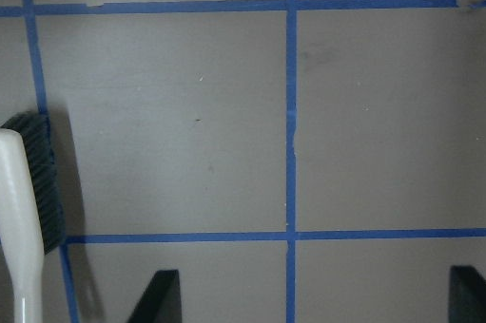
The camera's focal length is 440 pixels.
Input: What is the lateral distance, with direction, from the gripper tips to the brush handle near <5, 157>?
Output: left by 0.256 m
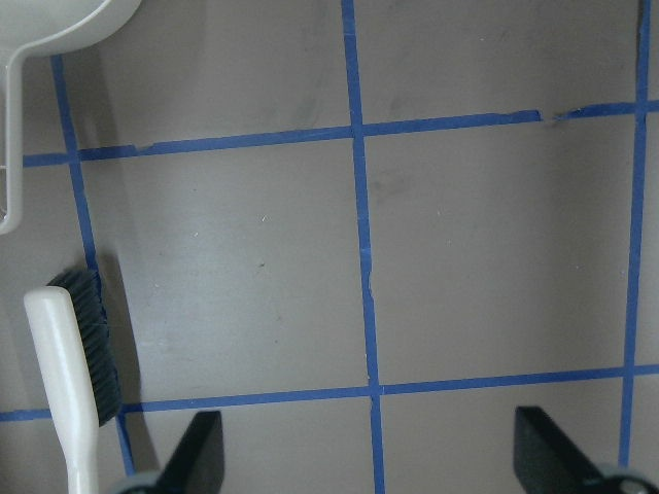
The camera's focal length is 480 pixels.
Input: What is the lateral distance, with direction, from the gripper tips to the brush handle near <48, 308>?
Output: left by 0.237 m
